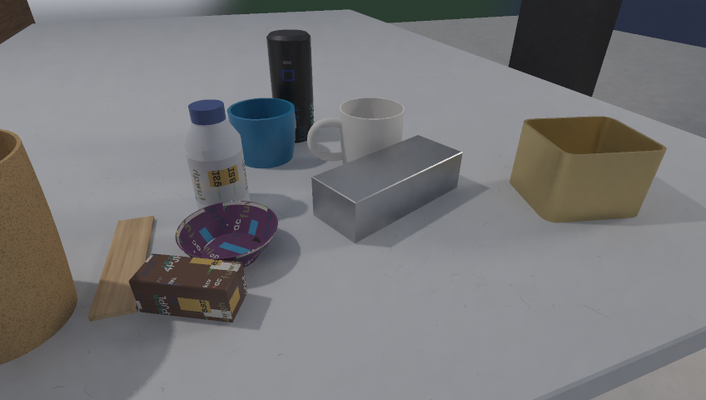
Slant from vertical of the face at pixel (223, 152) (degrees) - 1°
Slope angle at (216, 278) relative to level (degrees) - 0°
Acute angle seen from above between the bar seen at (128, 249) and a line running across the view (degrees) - 73°
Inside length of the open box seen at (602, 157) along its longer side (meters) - 0.096 m
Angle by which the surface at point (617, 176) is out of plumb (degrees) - 0°
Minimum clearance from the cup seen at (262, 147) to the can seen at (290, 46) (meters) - 0.004 m
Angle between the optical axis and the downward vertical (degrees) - 58°
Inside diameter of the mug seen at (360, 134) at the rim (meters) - 0.069 m
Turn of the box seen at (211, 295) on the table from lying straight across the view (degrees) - 8°
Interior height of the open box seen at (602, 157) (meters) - 0.068 m
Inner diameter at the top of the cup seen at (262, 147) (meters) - 0.070 m
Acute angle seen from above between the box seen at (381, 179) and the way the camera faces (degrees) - 48°
